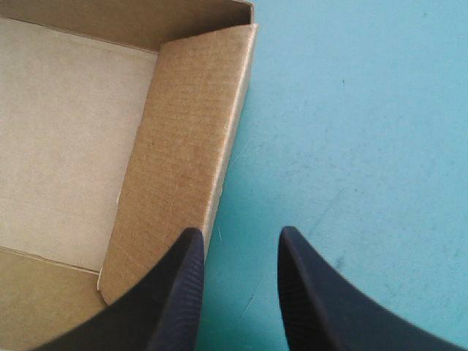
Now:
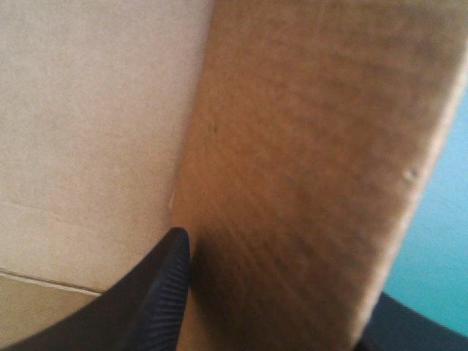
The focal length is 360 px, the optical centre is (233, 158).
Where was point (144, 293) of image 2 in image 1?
on the gripper
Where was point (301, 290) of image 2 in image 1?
on the gripper
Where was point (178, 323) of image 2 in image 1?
on the gripper
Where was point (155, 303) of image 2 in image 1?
on the gripper
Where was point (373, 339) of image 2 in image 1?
on the gripper
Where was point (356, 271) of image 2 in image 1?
on the gripper
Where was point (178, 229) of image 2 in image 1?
on the gripper
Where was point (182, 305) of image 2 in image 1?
on the gripper
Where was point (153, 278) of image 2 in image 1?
on the gripper
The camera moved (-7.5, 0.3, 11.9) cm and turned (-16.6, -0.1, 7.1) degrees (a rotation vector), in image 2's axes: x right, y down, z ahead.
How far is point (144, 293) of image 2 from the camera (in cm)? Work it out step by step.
Match in image 1: it moves with the camera, so can't triangulate
Depth: about 7.9 cm
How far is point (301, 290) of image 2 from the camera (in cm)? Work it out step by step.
Match in image 1: it moves with the camera, so can't triangulate
Depth: about 7.2 cm
